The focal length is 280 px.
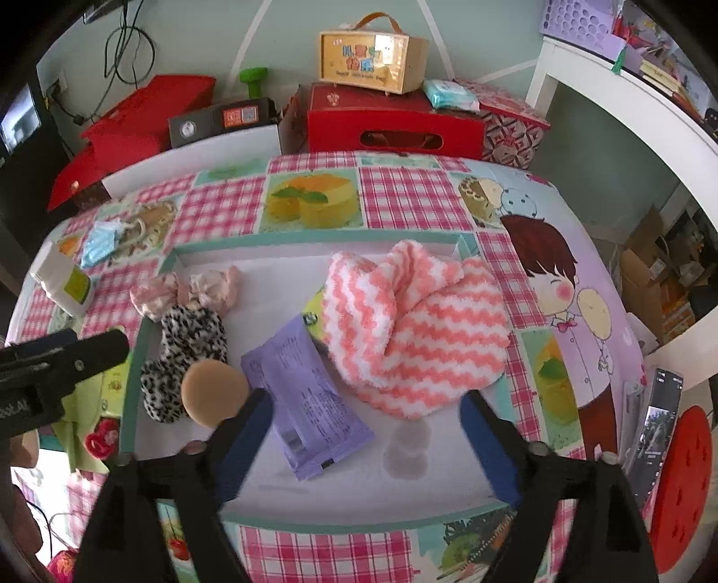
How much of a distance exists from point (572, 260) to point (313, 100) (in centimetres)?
50.6

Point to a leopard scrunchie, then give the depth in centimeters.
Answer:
[189,345], 18.2 centimeters

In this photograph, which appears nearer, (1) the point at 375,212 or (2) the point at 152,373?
(2) the point at 152,373

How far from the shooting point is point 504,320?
0.192m

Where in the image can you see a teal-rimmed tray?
(314, 240)

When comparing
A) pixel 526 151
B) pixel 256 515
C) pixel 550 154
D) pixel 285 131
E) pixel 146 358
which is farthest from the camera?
pixel 550 154

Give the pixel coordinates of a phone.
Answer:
(655, 426)

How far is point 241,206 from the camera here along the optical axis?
0.294 m

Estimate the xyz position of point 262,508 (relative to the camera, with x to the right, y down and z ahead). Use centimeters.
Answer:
(-7.2, 13.7, 15.1)

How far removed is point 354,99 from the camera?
1.305 feet

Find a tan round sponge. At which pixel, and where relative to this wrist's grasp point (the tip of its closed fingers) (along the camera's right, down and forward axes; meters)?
(214, 393), offset (-0.102, 0.015, 0.033)

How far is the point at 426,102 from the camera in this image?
1.373ft

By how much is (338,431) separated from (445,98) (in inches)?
21.79

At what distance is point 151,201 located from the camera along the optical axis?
0.304m

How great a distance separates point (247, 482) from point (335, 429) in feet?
0.266

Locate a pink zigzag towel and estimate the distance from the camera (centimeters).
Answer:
(418, 327), 19.0 centimeters

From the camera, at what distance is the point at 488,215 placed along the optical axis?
0.304 meters

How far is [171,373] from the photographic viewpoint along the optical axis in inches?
6.47

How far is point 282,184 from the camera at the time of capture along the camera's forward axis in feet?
1.023

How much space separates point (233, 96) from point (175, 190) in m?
0.406

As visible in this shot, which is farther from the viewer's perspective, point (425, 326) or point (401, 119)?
point (401, 119)

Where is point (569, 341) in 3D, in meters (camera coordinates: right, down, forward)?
(0.206, 0.025, 0.221)

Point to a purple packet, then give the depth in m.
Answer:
(310, 399), 0.177 m
